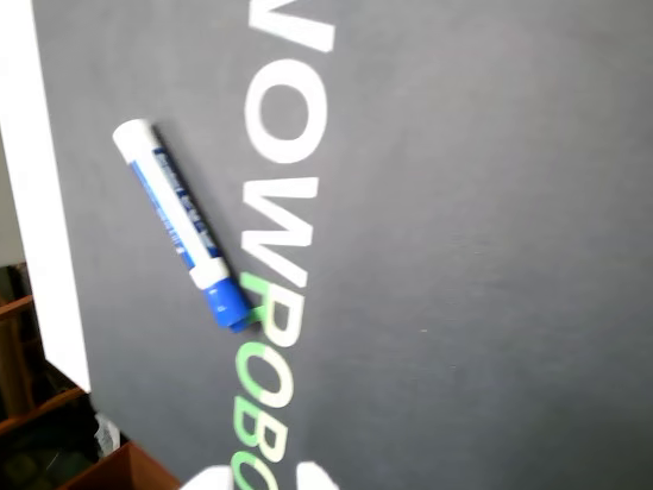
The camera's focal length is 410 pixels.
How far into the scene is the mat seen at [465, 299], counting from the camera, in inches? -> Close to 5.8 in.
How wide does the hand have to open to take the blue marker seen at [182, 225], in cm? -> I'd put it at 2.0 cm.
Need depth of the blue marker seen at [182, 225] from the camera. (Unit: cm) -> Depth: 20.8 cm.
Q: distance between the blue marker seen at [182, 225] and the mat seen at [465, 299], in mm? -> Just about 134 mm.
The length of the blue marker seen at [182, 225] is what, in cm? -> Best guess, 11.9 cm.
